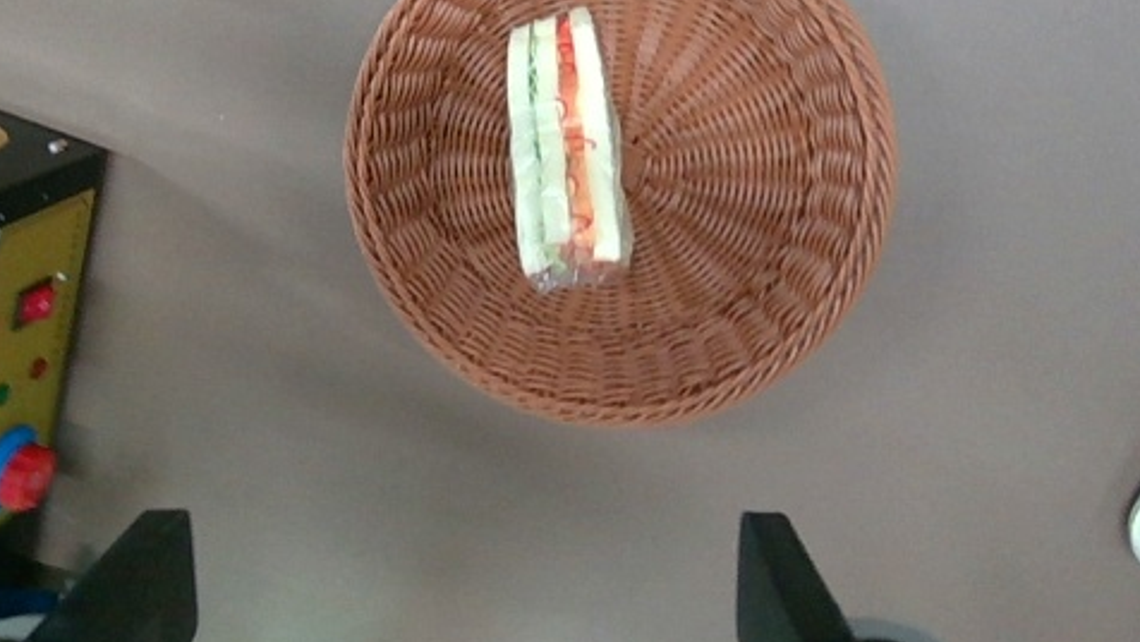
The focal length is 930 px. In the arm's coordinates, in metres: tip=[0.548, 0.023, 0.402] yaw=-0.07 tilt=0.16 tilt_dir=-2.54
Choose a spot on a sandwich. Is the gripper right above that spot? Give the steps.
Sandwich: at (564, 144)
Spot straight below the gripper: (587, 179)
Gap right in the picture: about -0.013 m
Gap up in the picture: about 0.014 m
Picture right, in the arm's axes = (cos(yaw), sin(yaw)) = (cos(-0.07), sin(-0.07)) = (0.998, -0.070)
Picture up, in the arm's axes = (-sin(yaw), cos(yaw)) = (0.070, 0.998)
Move = gap right * picture right + gap up * picture up = -0.013 * (0.998, -0.070) + 0.014 * (0.070, 0.998) = (-0.012, 0.015) m
Goal = tip + move = (0.548, 0.023) + (-0.012, 0.015) = (0.536, 0.038) m
Length of the move = sqrt((-0.012)^2 + 0.015^2) = 0.019 m
Lined up (within 0.02 m)? 0.019 < 0.02, so yes
